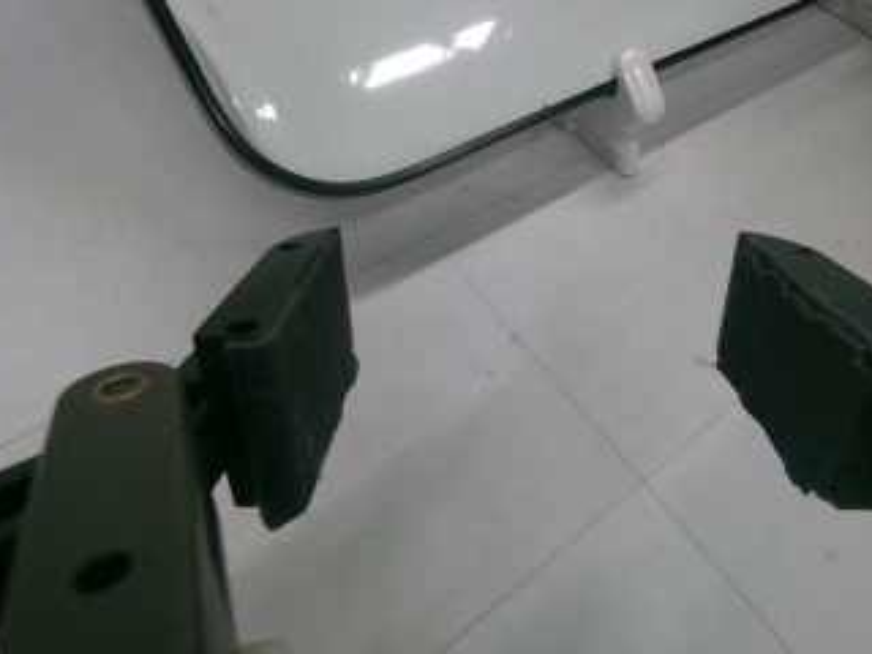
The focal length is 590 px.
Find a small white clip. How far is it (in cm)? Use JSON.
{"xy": [611, 118], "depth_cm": 18.8}
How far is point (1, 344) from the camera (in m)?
0.14
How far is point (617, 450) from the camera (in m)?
0.15
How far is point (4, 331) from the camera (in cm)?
14.5
